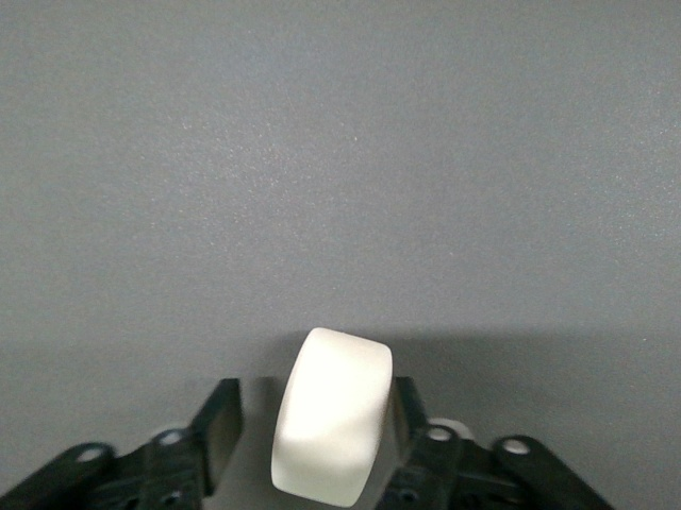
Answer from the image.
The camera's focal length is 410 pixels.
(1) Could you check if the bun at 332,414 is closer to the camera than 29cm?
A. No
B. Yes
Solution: B
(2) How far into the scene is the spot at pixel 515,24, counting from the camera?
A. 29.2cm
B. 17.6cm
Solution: B
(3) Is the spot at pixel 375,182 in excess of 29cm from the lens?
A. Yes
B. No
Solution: B
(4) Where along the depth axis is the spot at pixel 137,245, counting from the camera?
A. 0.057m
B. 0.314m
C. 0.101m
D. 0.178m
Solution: D
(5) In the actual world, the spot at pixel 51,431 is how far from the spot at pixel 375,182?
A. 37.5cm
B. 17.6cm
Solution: B
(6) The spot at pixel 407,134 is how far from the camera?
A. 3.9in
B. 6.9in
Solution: B
